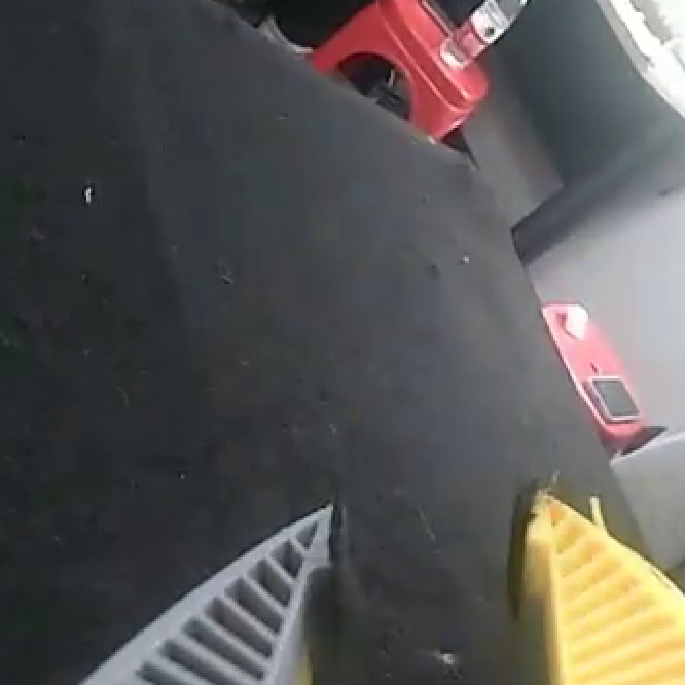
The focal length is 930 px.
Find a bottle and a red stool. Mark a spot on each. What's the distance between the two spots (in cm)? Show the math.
Bottle: pixel (492, 17), depth ~ 188.7 cm
Red stool: pixel (402, 31), depth ~ 182.8 cm
Offset across the image ~ 18.6 cm
Depth offset = 188.7 - 182.8 = 5.9 cm
Total distance = sqrt(offset across the image**2 + depth offset**2) = sqrt(18.6**2 + 5.9**2) = 19.5 cm
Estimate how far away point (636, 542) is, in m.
0.49
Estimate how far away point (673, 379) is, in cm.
253.1
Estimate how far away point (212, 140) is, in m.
0.37
